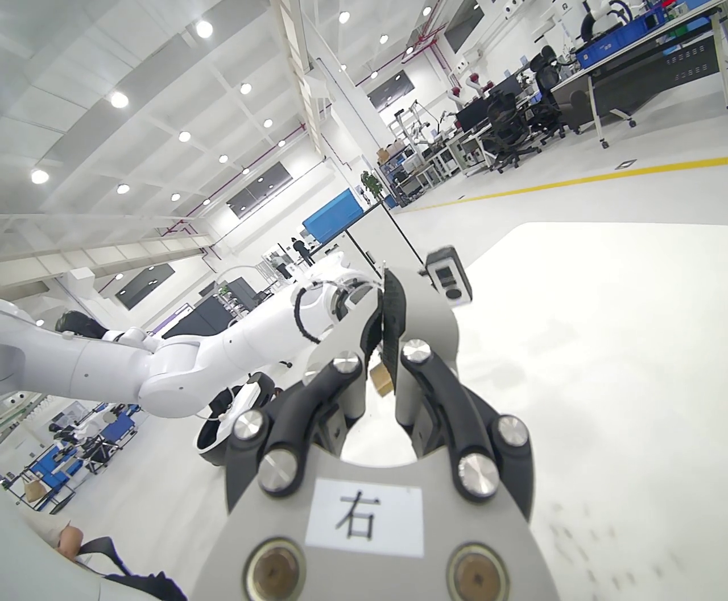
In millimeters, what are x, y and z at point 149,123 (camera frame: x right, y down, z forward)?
(-2881, -2066, 3328)

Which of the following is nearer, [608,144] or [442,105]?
[608,144]

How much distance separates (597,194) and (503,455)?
8.243ft

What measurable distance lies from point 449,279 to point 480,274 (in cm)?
34.0

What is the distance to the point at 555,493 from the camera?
21.1 cm

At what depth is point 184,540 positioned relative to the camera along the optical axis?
1753 mm

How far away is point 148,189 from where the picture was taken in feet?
14.786

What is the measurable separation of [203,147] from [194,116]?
2.598ft

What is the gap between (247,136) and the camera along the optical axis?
5.204 meters

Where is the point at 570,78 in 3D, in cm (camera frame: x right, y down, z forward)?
(187.2, -189.1, 241.5)

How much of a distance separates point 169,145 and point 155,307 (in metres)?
3.695

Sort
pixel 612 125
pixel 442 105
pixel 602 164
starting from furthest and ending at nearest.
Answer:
pixel 442 105, pixel 612 125, pixel 602 164

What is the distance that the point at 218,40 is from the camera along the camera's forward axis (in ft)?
9.733

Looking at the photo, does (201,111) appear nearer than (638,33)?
No

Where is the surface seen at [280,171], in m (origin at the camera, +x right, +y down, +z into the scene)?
(-2.043, -2.581, 6.265)

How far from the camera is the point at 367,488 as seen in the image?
5.4cm

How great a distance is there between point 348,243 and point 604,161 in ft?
7.349

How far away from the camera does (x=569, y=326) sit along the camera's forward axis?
1.109ft

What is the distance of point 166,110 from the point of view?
3359mm

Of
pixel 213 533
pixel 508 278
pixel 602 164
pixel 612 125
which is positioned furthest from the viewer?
pixel 612 125

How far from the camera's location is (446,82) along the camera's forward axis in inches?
234.52

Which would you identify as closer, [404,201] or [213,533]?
[213,533]

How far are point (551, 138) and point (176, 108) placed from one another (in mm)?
5299
